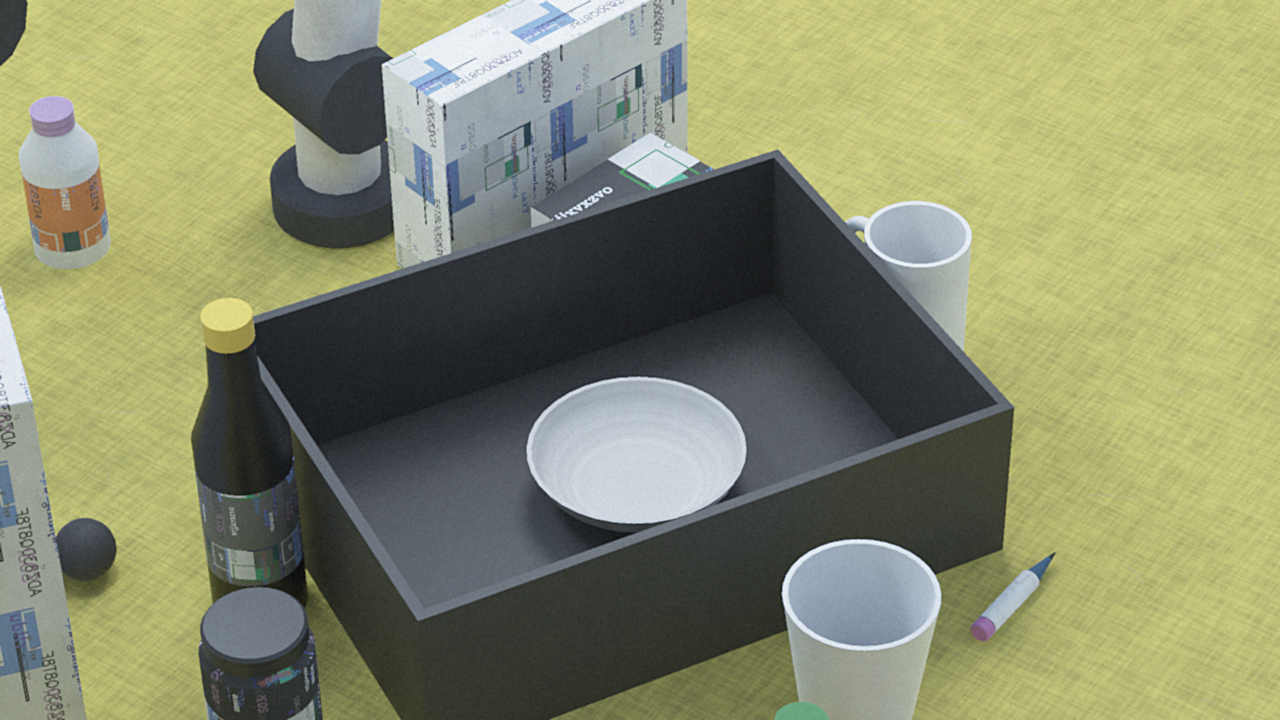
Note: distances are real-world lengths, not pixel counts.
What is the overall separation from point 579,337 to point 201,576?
1.038 ft

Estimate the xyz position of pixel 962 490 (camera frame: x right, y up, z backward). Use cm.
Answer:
(20.0, -8.1, -205.5)

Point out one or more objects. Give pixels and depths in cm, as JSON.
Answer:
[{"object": "bottle", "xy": [63, 188], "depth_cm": 229.4}, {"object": "bowl", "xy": [636, 452], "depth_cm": 217.3}]

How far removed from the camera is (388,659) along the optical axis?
6.506 feet

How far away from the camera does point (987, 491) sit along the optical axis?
2067 millimetres

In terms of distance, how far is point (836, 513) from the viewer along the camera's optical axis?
79.20 inches

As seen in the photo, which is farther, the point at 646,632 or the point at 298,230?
the point at 298,230

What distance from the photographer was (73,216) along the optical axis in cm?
231.1

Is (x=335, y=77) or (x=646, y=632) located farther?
(x=335, y=77)

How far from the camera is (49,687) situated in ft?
6.304

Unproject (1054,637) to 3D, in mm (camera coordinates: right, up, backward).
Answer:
(256, -171, -2048)

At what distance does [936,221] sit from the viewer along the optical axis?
86.68 inches

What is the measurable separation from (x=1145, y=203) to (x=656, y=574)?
0.595m

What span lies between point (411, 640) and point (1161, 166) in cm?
77.4

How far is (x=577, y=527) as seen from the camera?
2124mm

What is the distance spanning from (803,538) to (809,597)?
0.188 feet

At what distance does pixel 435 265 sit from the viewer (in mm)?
2144

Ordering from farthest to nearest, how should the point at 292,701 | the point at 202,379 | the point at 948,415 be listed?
the point at 202,379 > the point at 948,415 > the point at 292,701
